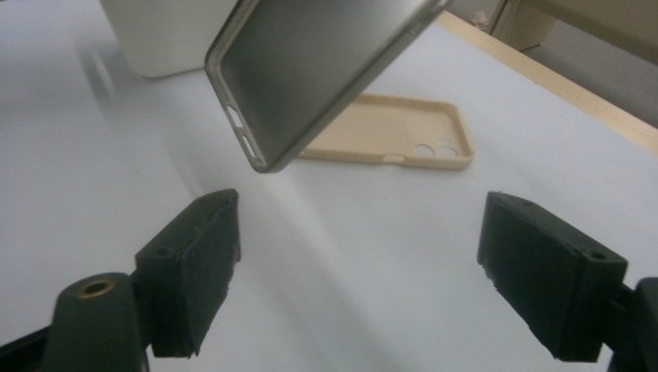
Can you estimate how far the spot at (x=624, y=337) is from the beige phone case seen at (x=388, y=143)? That's roughly 0.241 m.
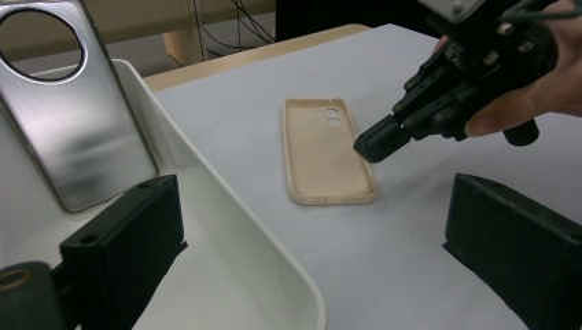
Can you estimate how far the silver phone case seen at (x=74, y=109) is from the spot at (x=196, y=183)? That's roughly 0.132 m.
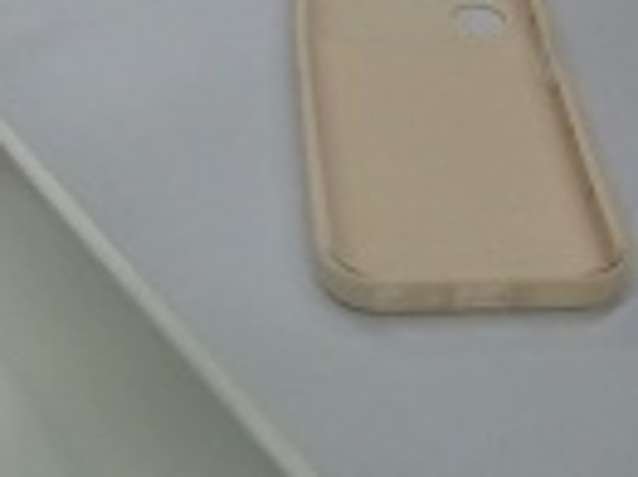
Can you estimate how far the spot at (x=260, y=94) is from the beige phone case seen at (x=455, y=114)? That's roughly 0.060 m.
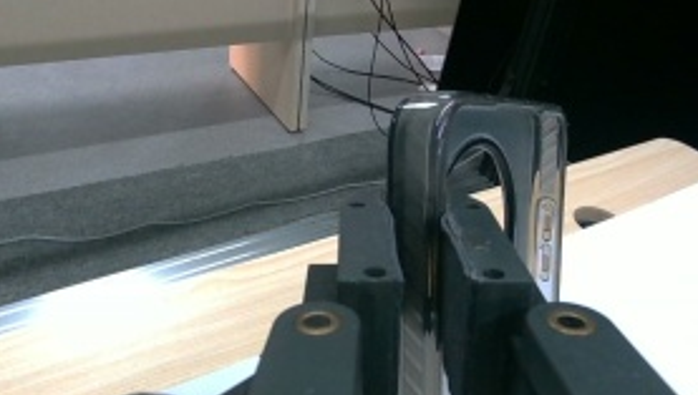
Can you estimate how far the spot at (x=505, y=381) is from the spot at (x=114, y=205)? That's roughly 1.528 m.
